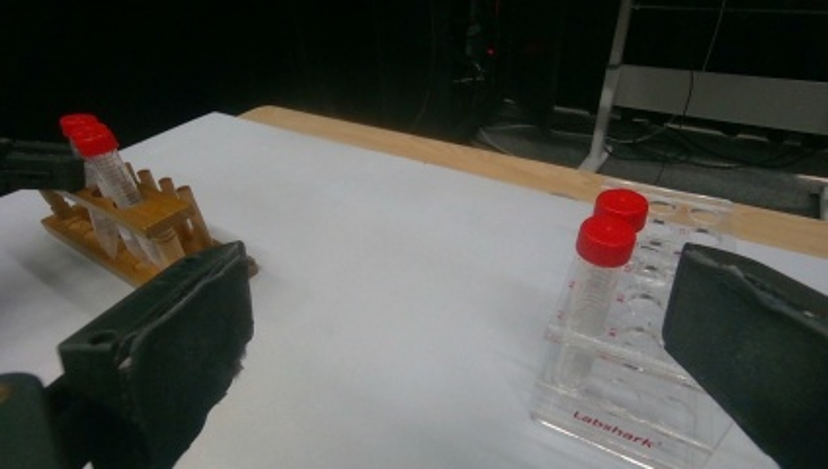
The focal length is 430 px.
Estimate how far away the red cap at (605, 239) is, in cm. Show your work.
Physical size ~ 1.9 cm
Edges: (600, 264), (611, 218)
Apparent size = sqrt((611 - 600)**2 + (264 - 218)**2) = 47 px
Distance from the camera = focal length * physical size / apparent size = 430 * 1.9 / 47 = 17.4 cm
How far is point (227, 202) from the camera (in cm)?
45.0
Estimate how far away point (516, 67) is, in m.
1.974
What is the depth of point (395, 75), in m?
1.572
